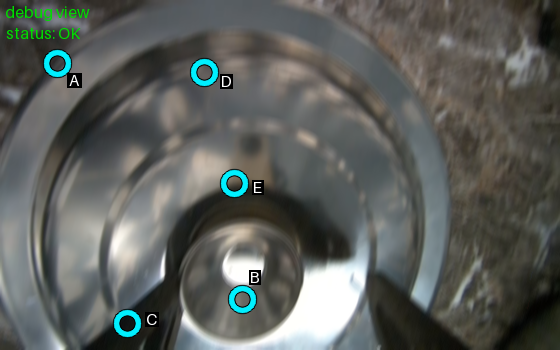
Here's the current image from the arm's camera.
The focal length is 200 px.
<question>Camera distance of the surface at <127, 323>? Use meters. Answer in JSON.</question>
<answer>{"answer_m": 0.064}</answer>
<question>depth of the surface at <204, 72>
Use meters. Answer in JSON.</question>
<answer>{"answer_m": 0.102}</answer>
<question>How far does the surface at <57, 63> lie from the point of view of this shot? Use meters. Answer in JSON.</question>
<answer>{"answer_m": 0.095}</answer>
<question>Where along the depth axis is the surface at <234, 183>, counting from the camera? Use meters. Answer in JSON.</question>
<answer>{"answer_m": 0.106}</answer>
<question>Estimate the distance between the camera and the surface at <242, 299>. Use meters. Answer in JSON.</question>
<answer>{"answer_m": 0.097}</answer>
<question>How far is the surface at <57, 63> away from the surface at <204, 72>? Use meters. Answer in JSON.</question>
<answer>{"answer_m": 0.069}</answer>
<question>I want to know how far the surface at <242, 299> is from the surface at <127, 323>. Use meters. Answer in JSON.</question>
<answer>{"answer_m": 0.048}</answer>
